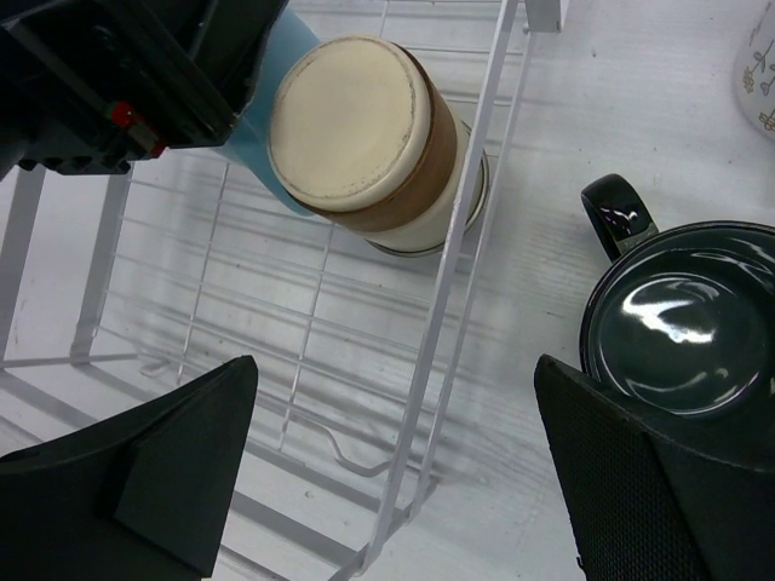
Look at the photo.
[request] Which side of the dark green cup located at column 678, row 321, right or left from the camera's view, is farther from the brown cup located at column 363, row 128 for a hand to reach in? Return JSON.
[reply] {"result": "right"}
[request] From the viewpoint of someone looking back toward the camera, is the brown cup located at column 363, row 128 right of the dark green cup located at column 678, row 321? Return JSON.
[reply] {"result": "yes"}
